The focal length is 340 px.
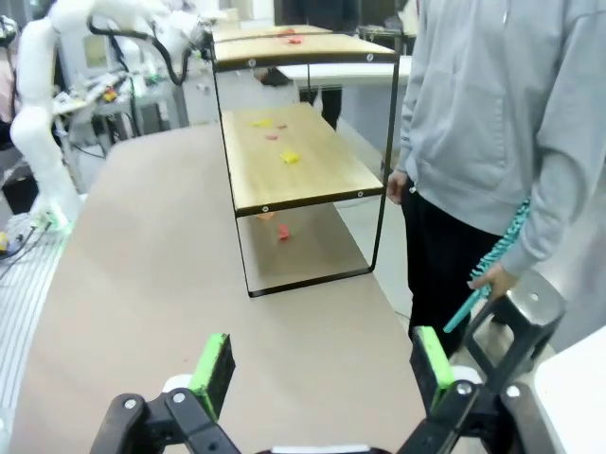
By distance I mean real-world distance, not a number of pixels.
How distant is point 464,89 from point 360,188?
0.306 m

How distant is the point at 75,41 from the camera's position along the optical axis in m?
2.722

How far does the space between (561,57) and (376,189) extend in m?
0.391

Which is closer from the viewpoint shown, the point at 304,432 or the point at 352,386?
the point at 304,432

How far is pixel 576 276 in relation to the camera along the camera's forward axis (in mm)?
1579

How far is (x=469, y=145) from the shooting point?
0.569 m

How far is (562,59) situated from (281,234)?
0.592 metres

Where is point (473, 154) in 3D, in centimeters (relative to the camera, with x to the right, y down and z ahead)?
(32.0, -14.9, 57.0)

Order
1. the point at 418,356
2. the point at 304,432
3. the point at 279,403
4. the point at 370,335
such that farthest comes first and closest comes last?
the point at 370,335
the point at 279,403
the point at 304,432
the point at 418,356

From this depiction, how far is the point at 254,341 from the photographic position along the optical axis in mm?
456

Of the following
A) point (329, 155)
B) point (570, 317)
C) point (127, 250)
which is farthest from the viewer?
point (570, 317)

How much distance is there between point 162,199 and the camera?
75.2 centimetres

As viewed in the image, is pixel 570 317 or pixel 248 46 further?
pixel 570 317

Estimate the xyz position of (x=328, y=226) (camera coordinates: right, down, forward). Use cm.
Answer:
(5.0, -1.5, 65.4)

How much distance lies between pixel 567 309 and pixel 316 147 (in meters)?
1.711

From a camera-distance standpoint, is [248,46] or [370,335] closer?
[248,46]

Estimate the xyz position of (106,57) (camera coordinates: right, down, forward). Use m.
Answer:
(-1.855, -1.685, 2.567)

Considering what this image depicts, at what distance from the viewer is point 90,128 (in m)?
2.172

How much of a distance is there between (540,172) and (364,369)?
0.473 m

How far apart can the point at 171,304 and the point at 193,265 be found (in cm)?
9.1

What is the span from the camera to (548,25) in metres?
0.358

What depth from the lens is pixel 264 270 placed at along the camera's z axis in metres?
0.567

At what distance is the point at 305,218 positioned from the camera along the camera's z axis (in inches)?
26.68
